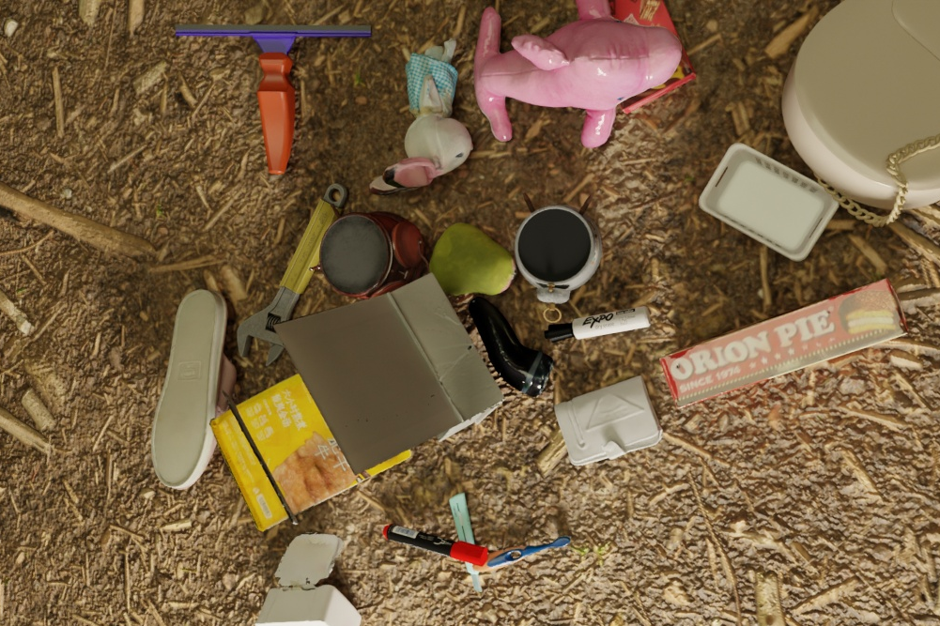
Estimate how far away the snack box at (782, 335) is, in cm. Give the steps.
Edges: (666, 382), (899, 305)
True span ≈ 25.7 cm
Span in pixels = √((899 − 666)² + (382 − 305)²) = 245 px
Focal length ≈ 860 px
Depth = focal length × true span / span in pixels = 860 × 25.7 / 245 = 90.2 cm
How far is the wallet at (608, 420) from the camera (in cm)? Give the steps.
Edges: (563, 439), (653, 408)
True span ≈ 11.1 cm
Span in pixels = √((653 − 563)² + (439 − 408)²) = 95 px
Depth = focal length × true span / span in pixels = 860 × 11.1 / 95 = 100.5 cm
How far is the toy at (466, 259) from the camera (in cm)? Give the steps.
Edges: (429, 264), (514, 264)
True span ≈ 10.3 cm
Span in pixels = 514 − 429 = 85 px
Depth = focal length × true span / span in pixels = 860 × 10.3 / 85 = 104.2 cm
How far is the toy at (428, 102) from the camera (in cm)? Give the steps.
Edges: (454, 39), (409, 189)
True span ≈ 18.9 cm
Span in pixels = √((454 − 409)² + (189 − 39)²) = 157 px
Depth = focal length × true span / span in pixels = 860 × 18.9 / 157 = 103.5 cm
